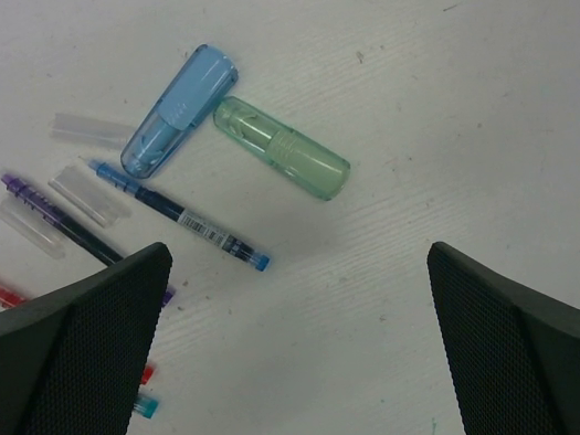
> Is the gripper more to the left than the purple pen at [37, 201] is?
no
> Is the blue pen at [186, 218] at a distance of less than 9 cm from the tips of the gripper fingers?
no
> Would you say the translucent blue highlighter at [196, 91] is less than 5.4 cm from the gripper's fingertips?
no
> Project the fingertip-to-purple pen at [37, 201] vector onto the approach axis: how long is it (centimeters)?
8.3 cm
